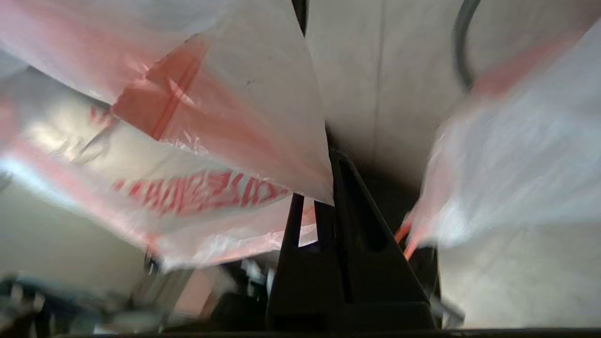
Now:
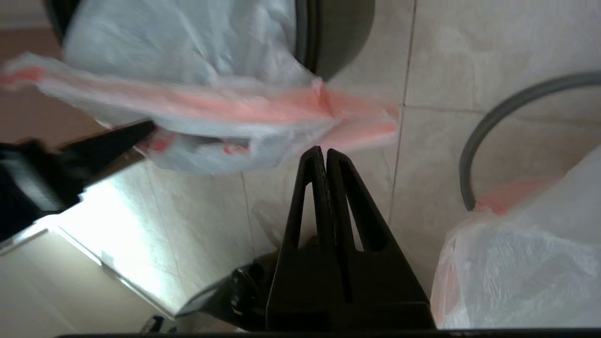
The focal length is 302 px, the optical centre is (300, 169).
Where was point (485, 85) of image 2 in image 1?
out of view
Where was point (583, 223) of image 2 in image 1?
[598, 99]
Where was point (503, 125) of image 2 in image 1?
out of view
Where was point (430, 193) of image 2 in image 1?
[420, 71]
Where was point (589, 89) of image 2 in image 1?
out of view
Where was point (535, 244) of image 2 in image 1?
[537, 130]
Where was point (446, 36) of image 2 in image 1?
out of view
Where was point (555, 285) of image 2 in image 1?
[553, 169]
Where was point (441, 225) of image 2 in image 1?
[432, 104]
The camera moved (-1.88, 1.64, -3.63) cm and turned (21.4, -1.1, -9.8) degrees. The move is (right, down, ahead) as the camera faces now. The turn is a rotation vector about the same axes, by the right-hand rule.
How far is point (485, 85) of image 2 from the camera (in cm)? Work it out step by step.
In image 1: out of view, so can't triangulate
Estimated depth ≈ 37.2 cm
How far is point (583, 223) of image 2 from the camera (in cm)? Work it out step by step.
In image 1: (598, 99)
Lens distortion: too large to triangulate
Estimated depth ≈ 19.9 cm
